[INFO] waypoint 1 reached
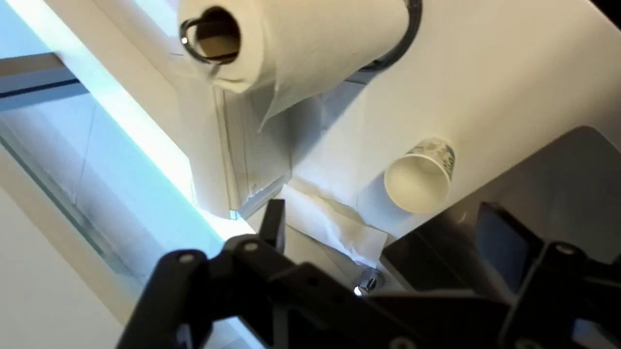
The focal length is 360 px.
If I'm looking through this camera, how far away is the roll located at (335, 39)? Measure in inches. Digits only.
12.9
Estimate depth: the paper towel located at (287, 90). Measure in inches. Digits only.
11.8
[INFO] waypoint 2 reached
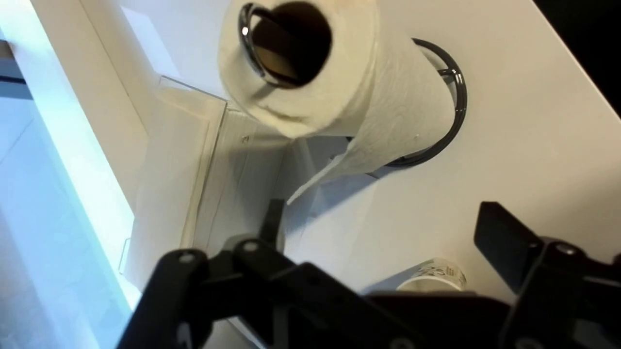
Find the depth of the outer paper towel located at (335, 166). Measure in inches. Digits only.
7.7
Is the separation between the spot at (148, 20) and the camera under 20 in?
no
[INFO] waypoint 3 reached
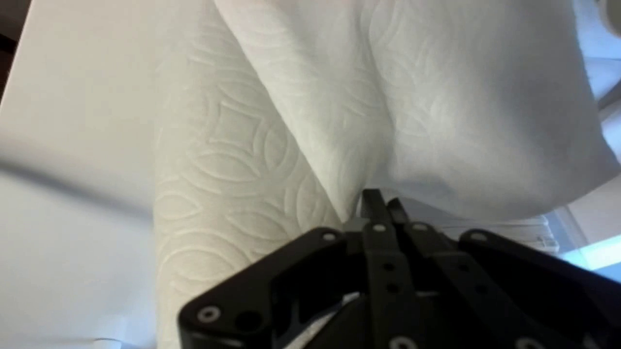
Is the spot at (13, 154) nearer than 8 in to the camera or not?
no
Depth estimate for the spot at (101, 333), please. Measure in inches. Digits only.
40.5
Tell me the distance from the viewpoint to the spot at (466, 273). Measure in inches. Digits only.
3.7
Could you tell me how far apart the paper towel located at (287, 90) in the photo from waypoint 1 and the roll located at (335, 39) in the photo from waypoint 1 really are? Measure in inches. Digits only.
2.9
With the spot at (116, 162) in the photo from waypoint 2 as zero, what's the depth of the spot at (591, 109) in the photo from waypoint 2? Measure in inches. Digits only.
-7.8
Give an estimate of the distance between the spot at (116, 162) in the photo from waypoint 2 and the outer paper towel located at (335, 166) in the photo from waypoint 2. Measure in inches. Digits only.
20.4
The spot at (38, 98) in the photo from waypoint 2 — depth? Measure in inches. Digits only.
25.1
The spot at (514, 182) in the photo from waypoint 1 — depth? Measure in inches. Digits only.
20.5
